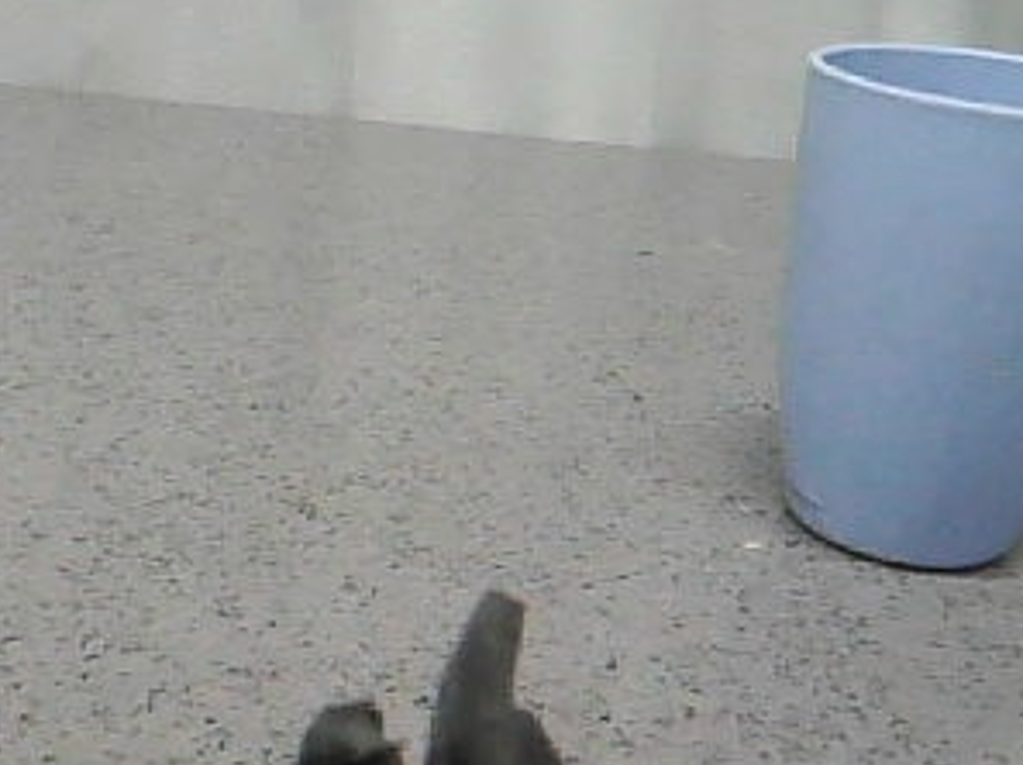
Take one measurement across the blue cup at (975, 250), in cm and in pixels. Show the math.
Actual span ≈ 12.1 cm
Endpoints: (930, 568), (1003, 56)
Span in the image = √((1003 - 930)² + (568 - 56)²) = 517 px
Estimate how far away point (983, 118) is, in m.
0.328
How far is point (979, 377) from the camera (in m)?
0.353
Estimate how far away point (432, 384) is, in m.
0.468
